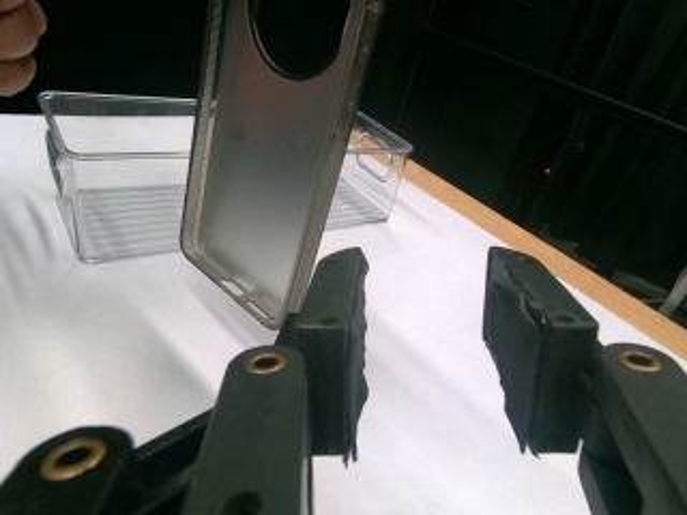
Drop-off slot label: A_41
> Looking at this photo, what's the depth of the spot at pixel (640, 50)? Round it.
166cm
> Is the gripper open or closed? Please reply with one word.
Open
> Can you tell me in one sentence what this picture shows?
A black two-jaw gripper reaches over a white table where a translucent phone case is held upright in front of a clear plastic bin, with part of a hand at the upper left.
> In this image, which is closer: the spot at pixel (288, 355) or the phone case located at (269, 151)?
The spot at pixel (288, 355)
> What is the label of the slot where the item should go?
The item should go in the slot labelled A_41.
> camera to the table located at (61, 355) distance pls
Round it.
24cm
